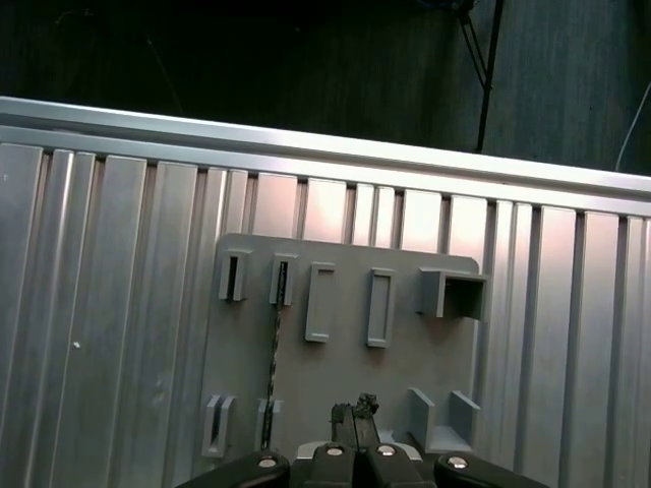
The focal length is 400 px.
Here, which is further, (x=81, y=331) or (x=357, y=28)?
(x=357, y=28)

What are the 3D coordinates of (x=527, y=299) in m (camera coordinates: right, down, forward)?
(0.172, 0.042, 0.339)

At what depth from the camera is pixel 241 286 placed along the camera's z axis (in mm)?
291

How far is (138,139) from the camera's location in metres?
0.314

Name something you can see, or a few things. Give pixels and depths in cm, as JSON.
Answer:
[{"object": "grey holder plate", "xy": [346, 371], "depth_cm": 31.2}, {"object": "slatted aluminium table", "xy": [103, 306], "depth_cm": 30.6}]

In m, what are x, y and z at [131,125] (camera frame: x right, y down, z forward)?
(-0.150, -0.097, 0.313)

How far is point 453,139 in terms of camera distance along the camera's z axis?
3.897 ft

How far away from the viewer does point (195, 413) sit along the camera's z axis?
0.308 m

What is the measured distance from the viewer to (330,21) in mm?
1179

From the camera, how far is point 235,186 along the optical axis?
12.56 inches

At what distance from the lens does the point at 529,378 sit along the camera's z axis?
0.332 meters

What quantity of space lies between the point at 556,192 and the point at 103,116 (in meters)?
0.376

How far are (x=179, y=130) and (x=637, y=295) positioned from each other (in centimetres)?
40.8

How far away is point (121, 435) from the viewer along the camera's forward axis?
0.303m

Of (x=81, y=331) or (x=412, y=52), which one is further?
(x=412, y=52)

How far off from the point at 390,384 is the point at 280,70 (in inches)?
41.68

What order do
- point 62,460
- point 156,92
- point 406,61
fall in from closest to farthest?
point 62,460, point 156,92, point 406,61

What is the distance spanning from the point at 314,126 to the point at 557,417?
3.217 ft
